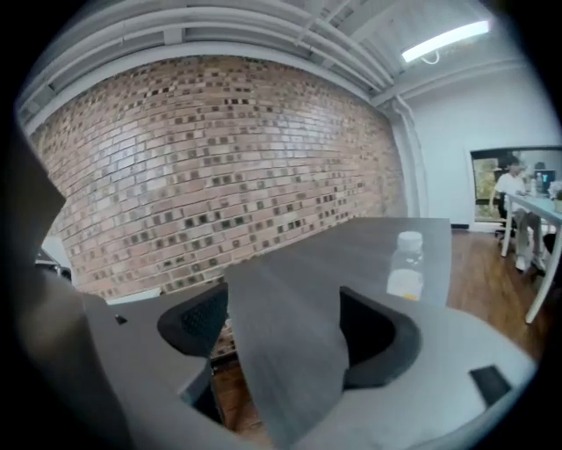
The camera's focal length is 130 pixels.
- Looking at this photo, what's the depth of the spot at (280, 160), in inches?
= 32.4
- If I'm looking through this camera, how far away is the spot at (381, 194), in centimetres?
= 146.5
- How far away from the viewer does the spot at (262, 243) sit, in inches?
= 31.1
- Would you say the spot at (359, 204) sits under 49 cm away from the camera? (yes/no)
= no
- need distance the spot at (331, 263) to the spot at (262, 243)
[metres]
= 0.432
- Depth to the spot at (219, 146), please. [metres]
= 0.652
